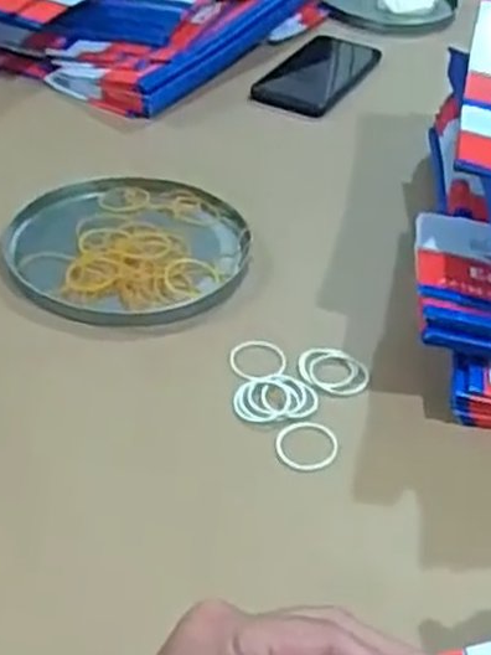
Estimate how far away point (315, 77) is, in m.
0.880
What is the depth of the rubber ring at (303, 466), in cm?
51.6
